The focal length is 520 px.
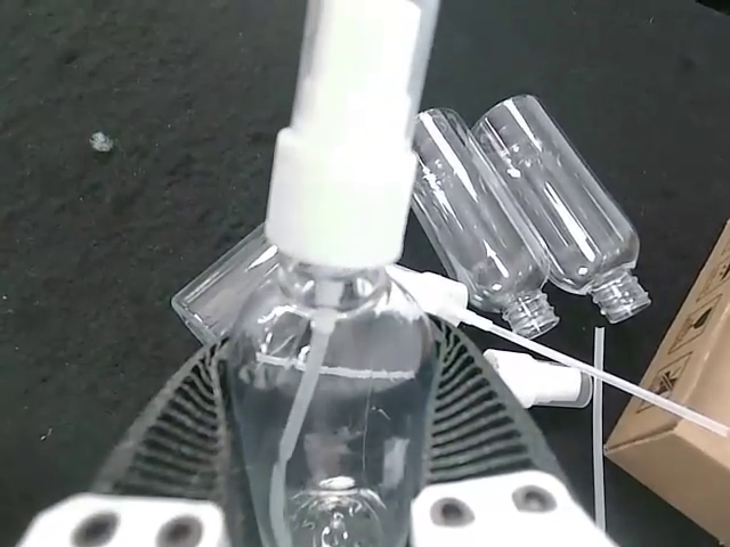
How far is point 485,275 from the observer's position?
0.720 feet

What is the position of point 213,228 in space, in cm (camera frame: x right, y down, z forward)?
(-7.2, -2.0, 25.6)

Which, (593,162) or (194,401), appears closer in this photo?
(194,401)

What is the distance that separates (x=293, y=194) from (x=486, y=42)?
0.942ft

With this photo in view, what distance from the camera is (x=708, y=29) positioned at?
1.122ft

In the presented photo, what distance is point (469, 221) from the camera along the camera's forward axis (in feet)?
0.747

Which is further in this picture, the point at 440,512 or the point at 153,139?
the point at 153,139

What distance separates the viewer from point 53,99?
11.57 inches

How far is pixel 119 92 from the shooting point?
298 mm

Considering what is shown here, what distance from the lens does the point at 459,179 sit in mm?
235

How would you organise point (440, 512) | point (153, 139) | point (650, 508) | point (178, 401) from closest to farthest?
point (440, 512) → point (178, 401) → point (650, 508) → point (153, 139)

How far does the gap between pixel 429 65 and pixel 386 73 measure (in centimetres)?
25.9

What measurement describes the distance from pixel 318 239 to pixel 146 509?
4.9cm

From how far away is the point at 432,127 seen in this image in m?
0.245

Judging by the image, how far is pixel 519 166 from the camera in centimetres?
24.1

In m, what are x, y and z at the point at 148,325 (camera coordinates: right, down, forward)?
(-0.093, 0.025, 0.230)

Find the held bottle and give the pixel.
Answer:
(331, 421)

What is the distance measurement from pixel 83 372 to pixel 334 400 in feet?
0.531
